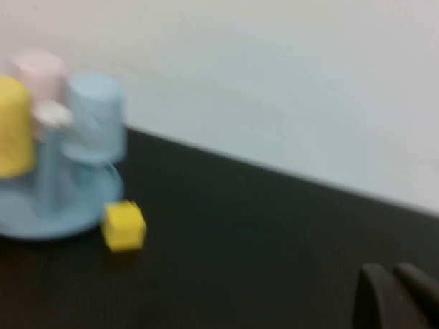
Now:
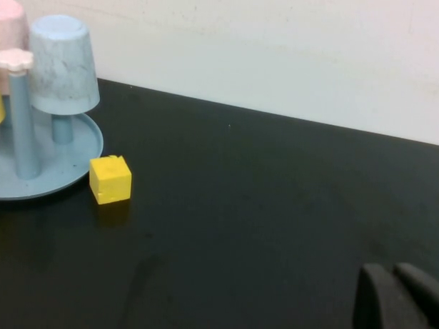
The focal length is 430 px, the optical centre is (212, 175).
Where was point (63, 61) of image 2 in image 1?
[95, 117]
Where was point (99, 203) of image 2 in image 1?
[109, 250]
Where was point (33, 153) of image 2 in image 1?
[54, 196]
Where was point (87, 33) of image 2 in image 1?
[121, 93]
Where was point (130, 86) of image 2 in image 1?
[152, 137]
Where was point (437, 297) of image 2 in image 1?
on the gripper
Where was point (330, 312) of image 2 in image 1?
out of view
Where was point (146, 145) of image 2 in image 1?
[160, 196]
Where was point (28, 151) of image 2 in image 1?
[51, 194]
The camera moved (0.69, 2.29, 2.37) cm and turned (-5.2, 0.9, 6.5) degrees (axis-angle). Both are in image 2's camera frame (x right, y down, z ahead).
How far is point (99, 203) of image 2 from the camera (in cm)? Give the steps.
Same point in image 1: (109, 250)
Lens distortion: small
With the camera's turn undone = (109, 250) rotated by (5.2, -0.9, -6.5) degrees = (110, 222)
Disparity in y = 222 - 203 = 19 px
Pixels from centre = 222 - 175 = 47 px
Depth = (focal length * move down - pixels from centre * move ahead) / disparity = (430 * 2.29 - 47 * 2.37) / 19 = (984.7 - 111.39) / 19 = 873.31 / 19 = 46.0 cm
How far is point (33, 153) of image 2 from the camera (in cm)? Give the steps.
Same point in image 1: (54, 196)
Lens distortion: small
With the camera's turn undone = (54, 196) rotated by (5.2, -0.9, -6.5) degrees = (48, 175)
Disparity in y = 175 - 153 = 22 px
Pixels from centre = 175 - 175 = 0 px
Depth = (focal length * move down - pixels from centre * move ahead) / disparity = (430 * 2.29 - 0 * 2.37) / 22 = (984.7 - 0) / 22 = 984.7 / 22 = 44.8 cm
